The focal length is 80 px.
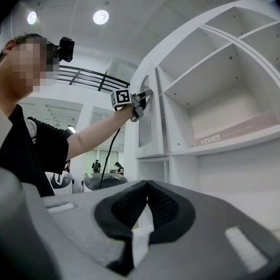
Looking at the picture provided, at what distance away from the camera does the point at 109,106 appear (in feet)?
5.891

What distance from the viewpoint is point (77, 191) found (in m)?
1.125

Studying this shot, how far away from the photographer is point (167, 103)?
1.248ft

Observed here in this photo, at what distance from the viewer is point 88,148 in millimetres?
321

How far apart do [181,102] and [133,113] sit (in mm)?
314

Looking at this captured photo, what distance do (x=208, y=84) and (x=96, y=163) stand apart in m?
5.574

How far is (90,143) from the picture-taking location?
31.8 cm

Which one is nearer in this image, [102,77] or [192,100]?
[192,100]

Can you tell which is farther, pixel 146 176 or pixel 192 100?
pixel 146 176

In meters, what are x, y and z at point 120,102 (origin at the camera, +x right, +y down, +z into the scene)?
(-0.083, -0.152, 0.317)

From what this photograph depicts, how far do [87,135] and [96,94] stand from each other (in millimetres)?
1913

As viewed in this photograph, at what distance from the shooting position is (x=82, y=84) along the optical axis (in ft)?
5.796

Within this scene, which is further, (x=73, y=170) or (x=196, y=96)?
(x=73, y=170)

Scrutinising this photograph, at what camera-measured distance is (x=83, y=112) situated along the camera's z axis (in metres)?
1.491

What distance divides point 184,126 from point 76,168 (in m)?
1.682

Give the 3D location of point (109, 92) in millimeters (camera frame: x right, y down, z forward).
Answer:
(-907, -1393, 2161)

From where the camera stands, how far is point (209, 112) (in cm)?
36.2
